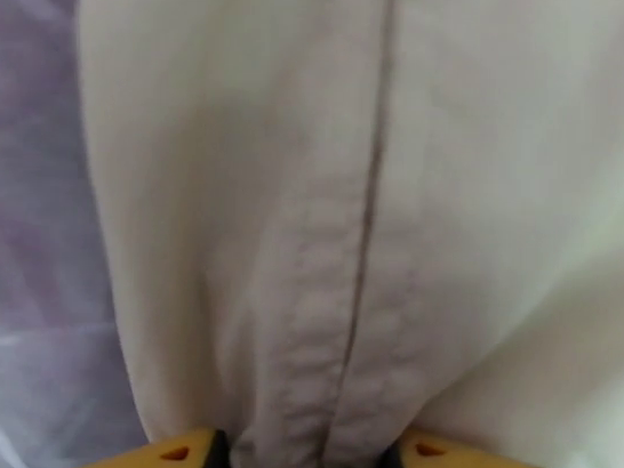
what's the in-plane offset to the garment at pixel (372, 135) from the tool tip's line
Report lengths in inches. No need to be exact. Write numbers in words. -> Zero inches right and two inches up
